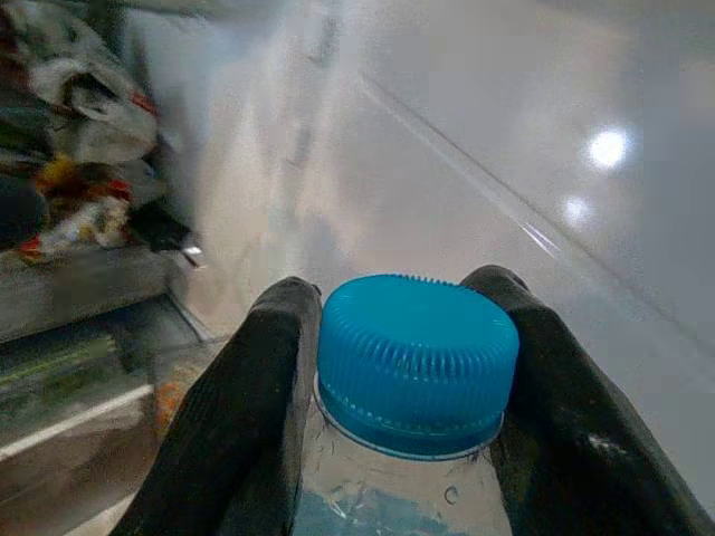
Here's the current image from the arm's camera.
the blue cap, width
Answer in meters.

~0.029 m

